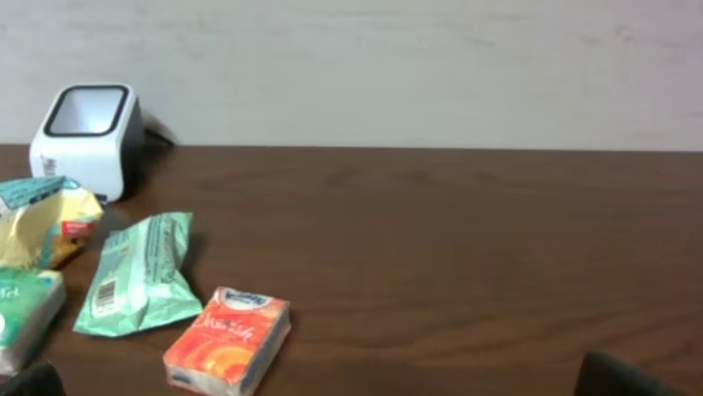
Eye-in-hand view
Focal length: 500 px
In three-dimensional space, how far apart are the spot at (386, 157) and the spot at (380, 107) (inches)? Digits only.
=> 2.3
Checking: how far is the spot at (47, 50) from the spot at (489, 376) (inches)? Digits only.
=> 22.1
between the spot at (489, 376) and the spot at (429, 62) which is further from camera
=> spot at (429, 62)
